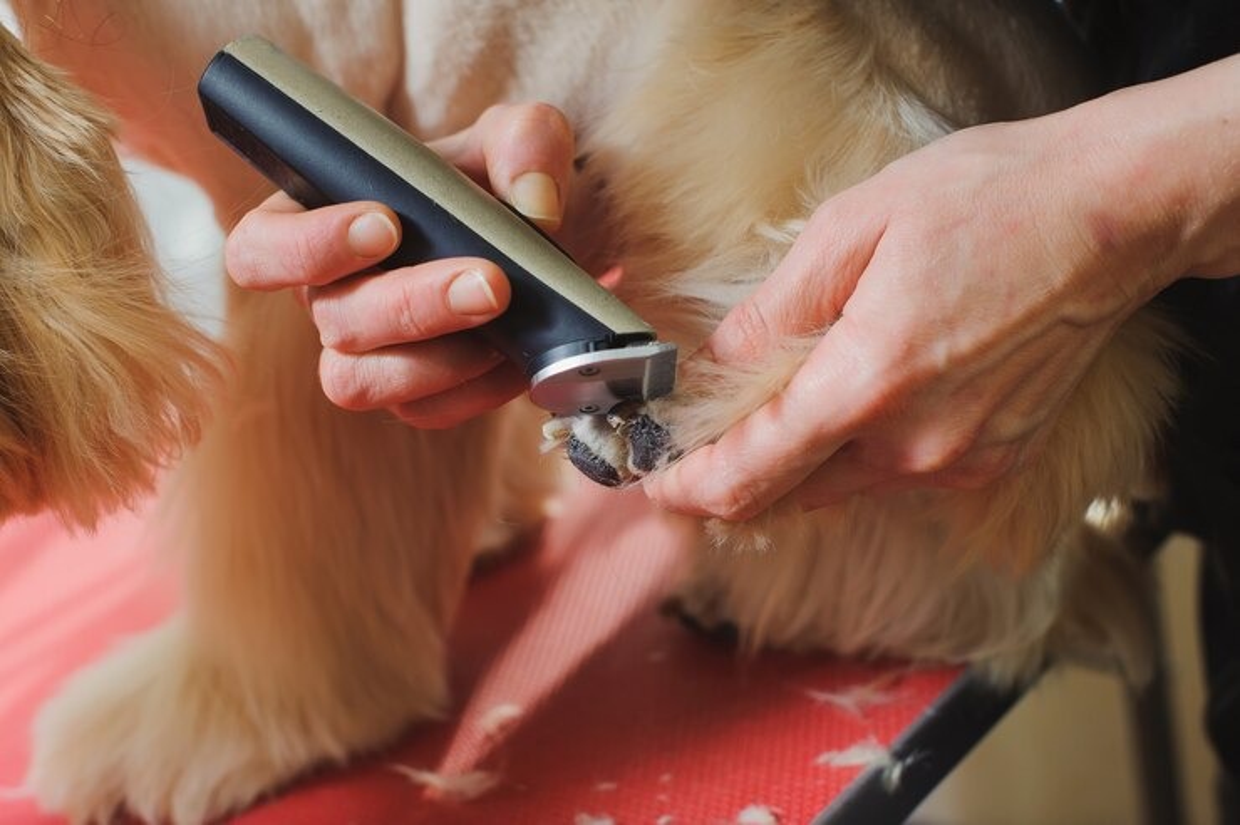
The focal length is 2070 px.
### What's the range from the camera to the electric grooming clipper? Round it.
About 57 centimeters

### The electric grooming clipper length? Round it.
About 16 centimeters

